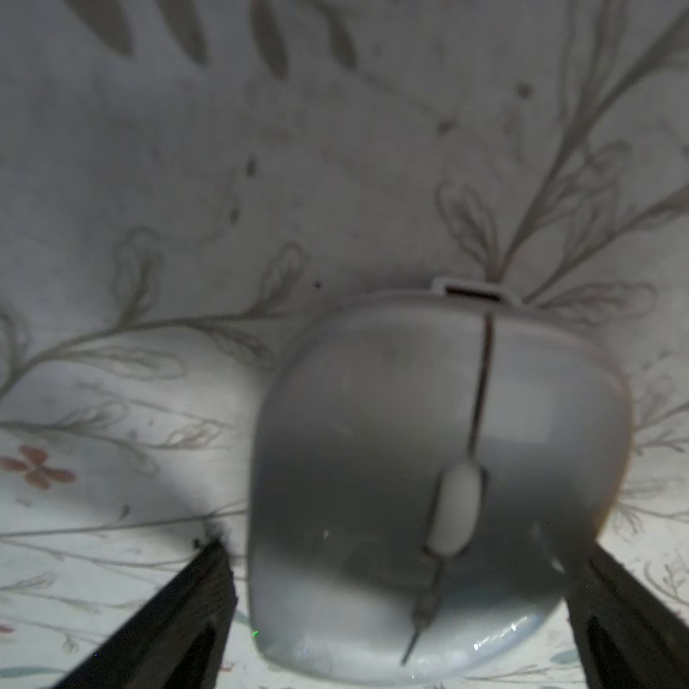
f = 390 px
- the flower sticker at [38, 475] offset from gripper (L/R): Left by 0.071 m
